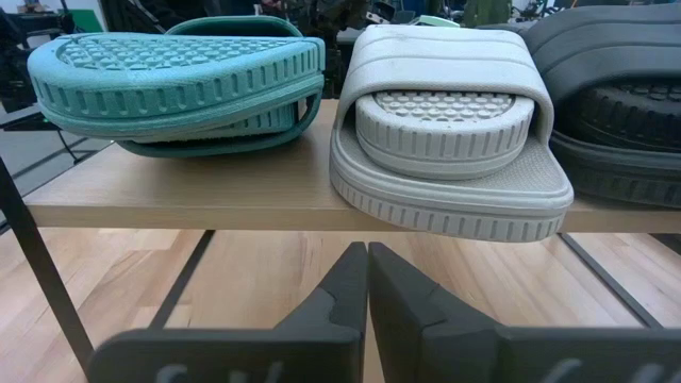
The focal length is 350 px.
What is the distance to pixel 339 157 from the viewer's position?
0.15 meters

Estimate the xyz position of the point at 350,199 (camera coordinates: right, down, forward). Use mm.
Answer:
(5, 2, 145)

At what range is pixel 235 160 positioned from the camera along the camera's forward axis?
0.19 m

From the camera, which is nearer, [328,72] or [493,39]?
[493,39]

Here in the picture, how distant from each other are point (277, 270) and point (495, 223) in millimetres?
257

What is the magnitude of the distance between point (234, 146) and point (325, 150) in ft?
0.18

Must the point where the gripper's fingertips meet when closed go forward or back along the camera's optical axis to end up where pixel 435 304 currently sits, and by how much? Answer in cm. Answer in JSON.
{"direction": "back", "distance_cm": 4.3}

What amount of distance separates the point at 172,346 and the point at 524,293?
13.27 inches

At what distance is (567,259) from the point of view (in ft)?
1.15

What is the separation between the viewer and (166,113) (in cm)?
10.0

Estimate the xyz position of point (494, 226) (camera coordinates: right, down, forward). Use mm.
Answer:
(54, 11, 119)

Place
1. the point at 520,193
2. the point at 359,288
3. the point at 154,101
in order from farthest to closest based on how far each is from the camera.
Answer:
1. the point at 520,193
2. the point at 154,101
3. the point at 359,288

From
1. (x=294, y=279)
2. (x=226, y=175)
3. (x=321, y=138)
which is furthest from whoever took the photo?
(x=294, y=279)

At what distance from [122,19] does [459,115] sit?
0.74 m

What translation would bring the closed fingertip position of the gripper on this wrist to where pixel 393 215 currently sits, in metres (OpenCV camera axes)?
(0.009, -0.011, 0.018)

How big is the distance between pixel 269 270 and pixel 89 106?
26.3cm

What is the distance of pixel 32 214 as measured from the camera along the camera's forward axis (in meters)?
0.15

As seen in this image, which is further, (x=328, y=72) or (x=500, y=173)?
(x=328, y=72)

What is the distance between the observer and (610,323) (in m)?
0.28

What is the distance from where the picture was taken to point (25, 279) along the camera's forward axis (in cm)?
32.5

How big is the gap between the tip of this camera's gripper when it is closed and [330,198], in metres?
0.05

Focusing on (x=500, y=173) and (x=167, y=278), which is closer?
(x=500, y=173)

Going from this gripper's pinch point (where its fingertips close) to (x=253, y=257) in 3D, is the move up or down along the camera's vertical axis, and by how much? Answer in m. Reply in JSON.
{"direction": "down", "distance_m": 0.048}

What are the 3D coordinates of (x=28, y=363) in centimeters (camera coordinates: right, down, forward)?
(-22.6, 12.3, 24.9)

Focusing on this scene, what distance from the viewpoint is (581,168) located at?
150 mm

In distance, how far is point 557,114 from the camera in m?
0.17

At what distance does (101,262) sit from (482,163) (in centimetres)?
37.7
